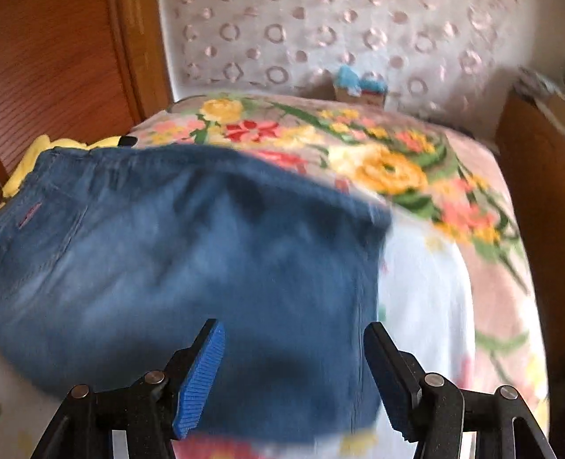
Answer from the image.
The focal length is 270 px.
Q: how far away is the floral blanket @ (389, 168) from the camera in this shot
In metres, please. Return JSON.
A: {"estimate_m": 0.776}
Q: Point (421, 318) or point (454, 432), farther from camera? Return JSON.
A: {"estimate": "point (421, 318)"}
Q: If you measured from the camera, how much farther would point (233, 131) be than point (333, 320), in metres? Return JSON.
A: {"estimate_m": 0.798}
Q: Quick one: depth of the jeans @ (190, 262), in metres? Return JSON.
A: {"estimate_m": 0.189}
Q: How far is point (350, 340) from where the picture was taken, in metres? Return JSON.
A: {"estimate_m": 0.160}
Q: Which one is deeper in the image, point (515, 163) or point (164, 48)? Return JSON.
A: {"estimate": "point (164, 48)"}
